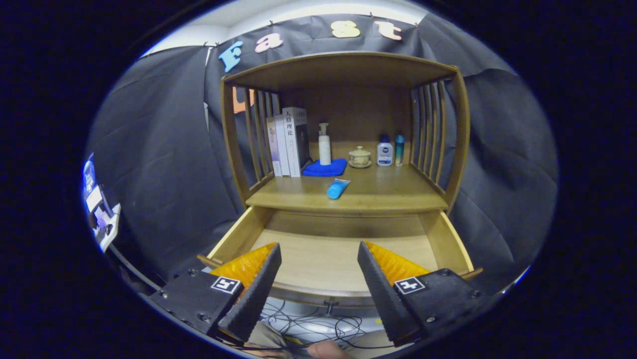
The distance separating the pulled-out drawer at pixel (343, 254) and the tube stand books at pixel (288, 142) is roughly 410 millimetres.
The image puts the tube stand books at pixel (288, 142) at a depth of 498 millimetres.
From the lens, the pulled-out drawer at pixel (343, 254) is about 344 millimetres away.
Along the camera's viewing axis, pixel (244, 260) is 98 millimetres out.
Along the camera's viewing axis, the bench at pixel (393, 197) is 369 millimetres out.
Pixel (382, 121) has a depth from the camera of 554 millimetres.
The actual distance between the wooden cabinet at pixel (343, 199) and the bench at pixel (393, 197) is close to 125 millimetres.
The wooden cabinet at pixel (343, 199) has a depth from the camera of 379 millimetres.
